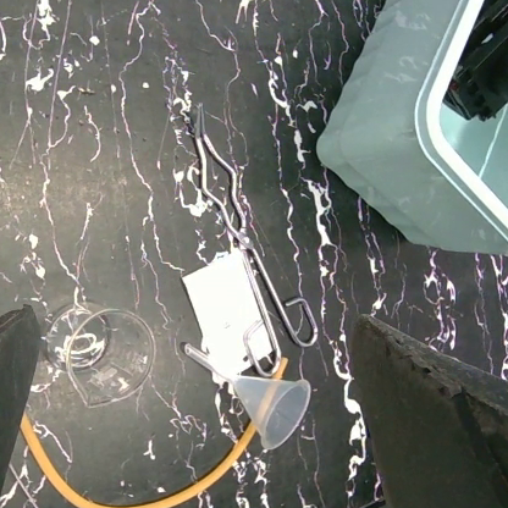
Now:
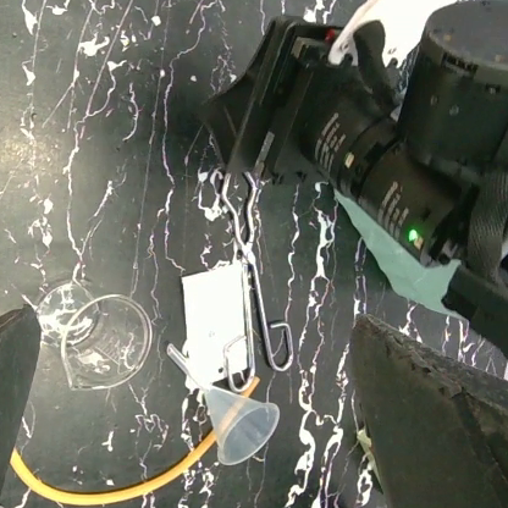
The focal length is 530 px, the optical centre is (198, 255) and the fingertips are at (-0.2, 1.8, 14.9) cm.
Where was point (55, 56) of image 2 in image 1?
[5, 100]
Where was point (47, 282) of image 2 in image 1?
[50, 312]
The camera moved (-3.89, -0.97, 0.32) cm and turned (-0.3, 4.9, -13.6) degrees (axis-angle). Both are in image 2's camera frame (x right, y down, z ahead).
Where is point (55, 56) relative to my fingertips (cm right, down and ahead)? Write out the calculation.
In image 1: (5, 100)
Lens distortion: small
Without the rotation = (5, 100) rotated by (0.3, -4.9, 13.6) degrees = (-4, 44)
Disparity in x = -4 - 55 = -59 px
Pixels from centre = -4 - 198 = -202 px
Depth = (focal length × move right - pixels from centre × move ahead) / disparity = (530 × (-3.89) - (-202) × 0.32) / (-59) = (-2061.7 - (-64.64)) / (-59) = -1997.06 / (-59) = 33.8 cm
Right of the camera = (x - centre x) × depth / focal length = (55 - 198) × 33.8 / 530 = -9.1 cm
Down from the camera = (y - centre y) × depth / focal length = (56 - 255) × 33.8 / 530 = -12.7 cm
From the fingertips = (right, down, depth) - fingertips = (-9.1, -12.7, 33.8) - (-0.2, 1.8, 14.9) = (-8.9, -14.5, 18.9) cm
If I closed now, would that point be between the fingertips? no
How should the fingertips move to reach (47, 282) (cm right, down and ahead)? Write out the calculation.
In image 1: (50, 312)
Lens distortion: small
Without the rotation = (50, 312) rotated by (0.3, -4.9, 13.6) degrees = (-9, 268)
Disparity in x = -9 - 47 = -56 px
Pixels from centre = -9 - 198 = -207 px
Depth = (focal length × move right - pixels from centre × move ahead) / disparity = (530 × (-3.89) - (-207) × 0.32) / (-56) = (-2061.7 - (-66.24)) / (-56) = -1995.46 / (-56) = 35.6 cm
Right of the camera = (x - centre x) × depth / focal length = (47 - 198) × 35.6 / 530 = -10.1 cm
Down from the camera = (y - centre y) × depth / focal length = (282 - 255) × 35.6 / 530 = 1.8 cm
From the fingertips = (right, down, depth) - fingertips = (-10.1, 1.8, 35.6) - (-0.2, 1.8, 14.9) = (-9.9, 0.0, 20.7) cm
If I closed now, would that point be between the fingertips? no
